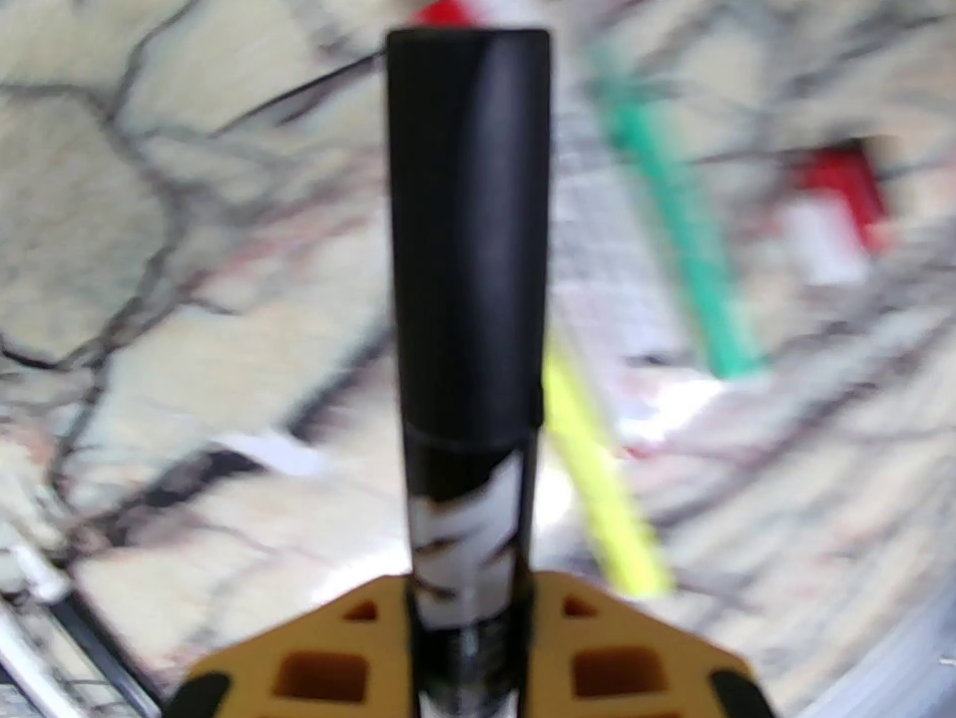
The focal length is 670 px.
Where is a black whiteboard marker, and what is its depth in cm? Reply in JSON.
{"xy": [470, 93], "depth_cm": 5.0}
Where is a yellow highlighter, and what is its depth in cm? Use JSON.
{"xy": [626, 550], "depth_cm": 19.3}
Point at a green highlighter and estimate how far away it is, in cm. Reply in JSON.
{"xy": [688, 226], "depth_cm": 18.9}
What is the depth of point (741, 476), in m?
0.216
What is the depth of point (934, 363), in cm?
23.6
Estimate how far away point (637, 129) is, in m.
0.184
